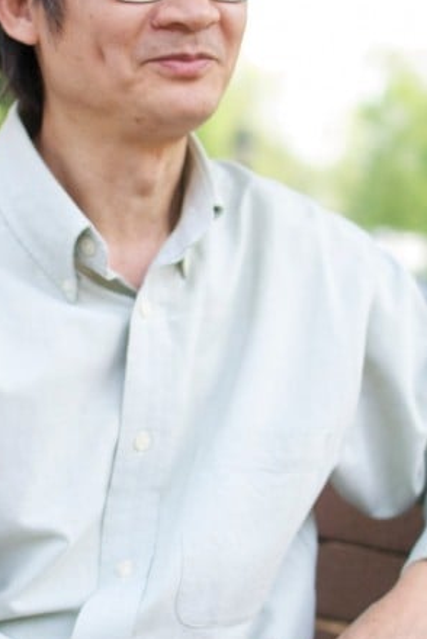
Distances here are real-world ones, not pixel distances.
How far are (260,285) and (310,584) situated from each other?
1.53ft

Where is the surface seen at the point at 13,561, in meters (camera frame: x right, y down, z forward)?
(-0.28, 0.34, 2.20)

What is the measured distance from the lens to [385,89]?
47358 mm

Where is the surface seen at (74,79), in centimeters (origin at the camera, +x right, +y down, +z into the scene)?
(-20, -34, 229)

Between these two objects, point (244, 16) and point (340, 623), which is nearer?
point (244, 16)

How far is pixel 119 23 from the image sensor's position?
7.24 feet

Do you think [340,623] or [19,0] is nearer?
[19,0]

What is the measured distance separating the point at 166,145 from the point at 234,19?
205 mm

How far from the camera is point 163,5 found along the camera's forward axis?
2.21m

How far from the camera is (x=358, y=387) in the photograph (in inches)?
95.5

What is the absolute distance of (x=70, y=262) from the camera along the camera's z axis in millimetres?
2256

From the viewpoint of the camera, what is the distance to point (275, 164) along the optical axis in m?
58.4

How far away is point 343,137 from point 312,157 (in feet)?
6.86

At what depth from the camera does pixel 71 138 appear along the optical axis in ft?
7.81

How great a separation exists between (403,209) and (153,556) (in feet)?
121

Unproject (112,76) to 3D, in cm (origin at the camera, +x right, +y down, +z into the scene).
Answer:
(-14, -34, 223)

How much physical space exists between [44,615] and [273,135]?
58.6 m

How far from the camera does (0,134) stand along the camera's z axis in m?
2.42

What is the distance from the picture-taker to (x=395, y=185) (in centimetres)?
3948

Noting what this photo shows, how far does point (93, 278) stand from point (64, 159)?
22 centimetres
